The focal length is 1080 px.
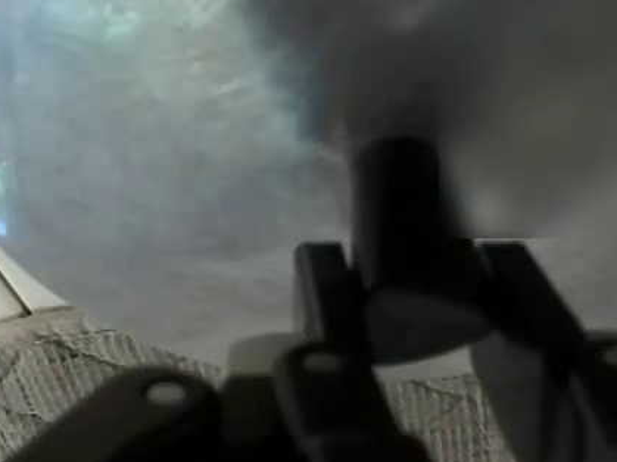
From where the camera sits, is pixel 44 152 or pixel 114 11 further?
pixel 44 152

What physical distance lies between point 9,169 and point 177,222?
0.031 metres

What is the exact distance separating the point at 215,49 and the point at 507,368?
2.44 inches

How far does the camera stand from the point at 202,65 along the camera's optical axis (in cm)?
16.0

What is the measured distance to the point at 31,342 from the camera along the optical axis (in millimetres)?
343

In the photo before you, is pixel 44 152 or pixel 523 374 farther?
pixel 44 152

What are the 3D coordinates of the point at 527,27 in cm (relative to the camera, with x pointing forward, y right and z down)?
(15.6, 3.1, -2.9)

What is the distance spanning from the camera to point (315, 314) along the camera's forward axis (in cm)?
14.8

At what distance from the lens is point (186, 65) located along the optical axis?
0.526 ft

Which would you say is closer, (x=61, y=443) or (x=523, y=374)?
(x=61, y=443)

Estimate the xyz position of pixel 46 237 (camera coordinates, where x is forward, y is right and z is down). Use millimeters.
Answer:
(193, -48, 1)

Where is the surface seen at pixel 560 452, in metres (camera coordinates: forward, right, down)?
(0.136, 0.030, 0.027)

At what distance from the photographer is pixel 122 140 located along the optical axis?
0.173 meters

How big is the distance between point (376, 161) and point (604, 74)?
0.036 metres

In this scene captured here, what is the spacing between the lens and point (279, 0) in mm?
152

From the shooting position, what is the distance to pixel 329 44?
158 millimetres

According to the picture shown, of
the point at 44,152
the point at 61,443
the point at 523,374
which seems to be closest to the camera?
the point at 61,443

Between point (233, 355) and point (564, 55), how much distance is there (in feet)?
0.320

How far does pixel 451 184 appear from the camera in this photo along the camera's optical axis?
18.2cm

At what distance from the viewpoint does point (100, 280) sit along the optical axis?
0.203 metres

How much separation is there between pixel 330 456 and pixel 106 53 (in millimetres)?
80

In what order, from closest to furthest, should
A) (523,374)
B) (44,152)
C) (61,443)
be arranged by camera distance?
(61,443)
(523,374)
(44,152)
